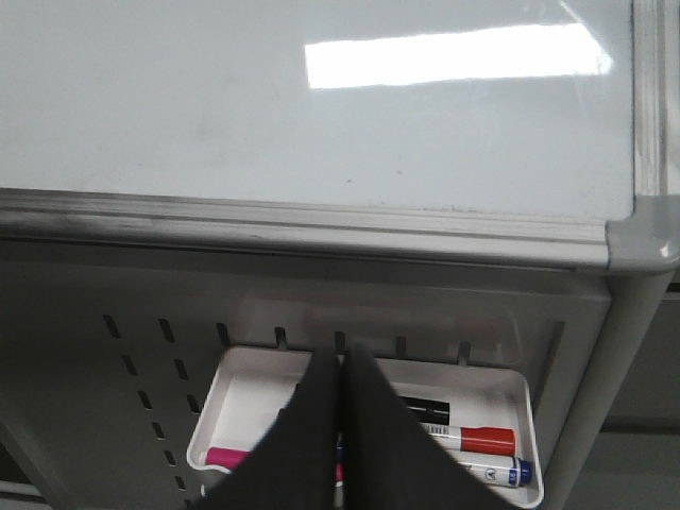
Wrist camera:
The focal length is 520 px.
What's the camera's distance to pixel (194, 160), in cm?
approximately 24 cm
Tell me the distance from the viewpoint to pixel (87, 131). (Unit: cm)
approximately 25 cm
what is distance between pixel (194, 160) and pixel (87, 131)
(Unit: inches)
approximately 2 in
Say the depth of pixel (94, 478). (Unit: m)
approximately 0.52 m
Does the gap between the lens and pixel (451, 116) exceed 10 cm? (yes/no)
yes
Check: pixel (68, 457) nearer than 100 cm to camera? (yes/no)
yes
